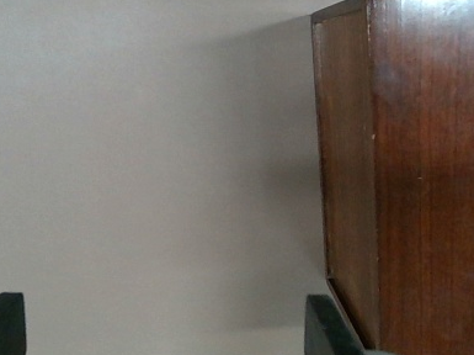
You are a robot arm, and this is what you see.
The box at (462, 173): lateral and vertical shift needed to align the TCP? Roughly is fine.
right: 23 cm / up: 2 cm
